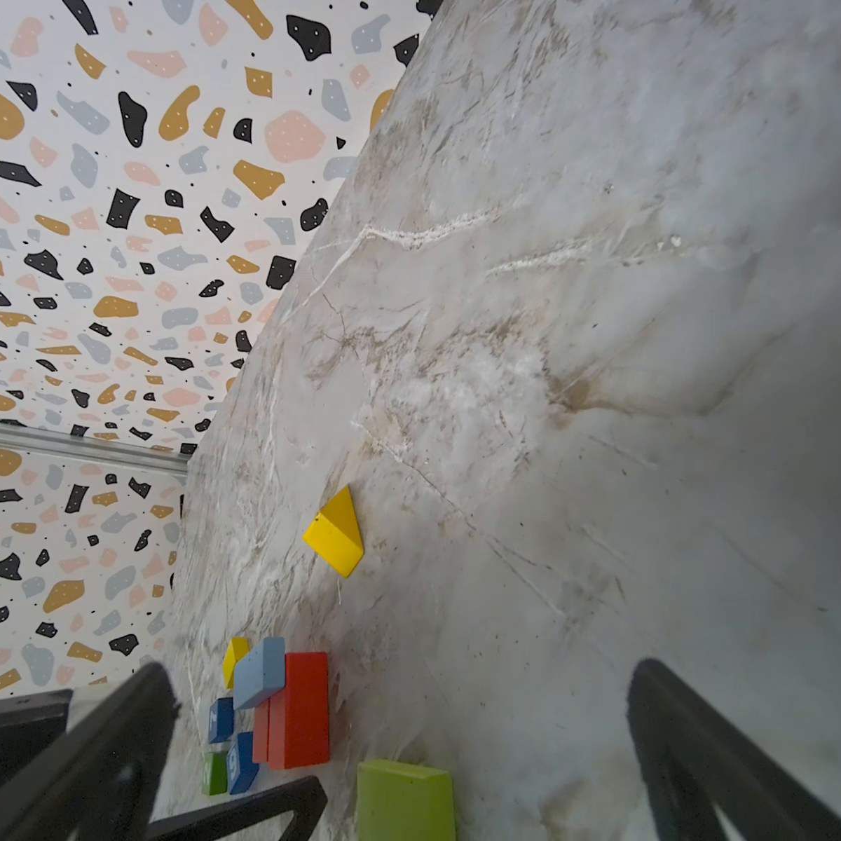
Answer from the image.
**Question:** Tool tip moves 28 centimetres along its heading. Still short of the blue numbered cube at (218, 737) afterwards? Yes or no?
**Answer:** No

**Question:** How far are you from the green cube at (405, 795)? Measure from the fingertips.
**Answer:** The green cube at (405, 795) is 15.8 centimetres away.

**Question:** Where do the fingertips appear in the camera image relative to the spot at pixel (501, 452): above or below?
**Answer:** The fingertips appear below the spot at pixel (501, 452) in the camera image.

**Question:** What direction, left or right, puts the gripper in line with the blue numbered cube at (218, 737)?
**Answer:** Confirmed: left.

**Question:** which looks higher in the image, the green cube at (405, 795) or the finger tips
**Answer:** The finger tips are higher in the image.

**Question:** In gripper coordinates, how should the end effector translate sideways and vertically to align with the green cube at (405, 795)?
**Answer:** It's 0.3 centimetres to the right and 14.8 centimetres down in the gripper's frame.

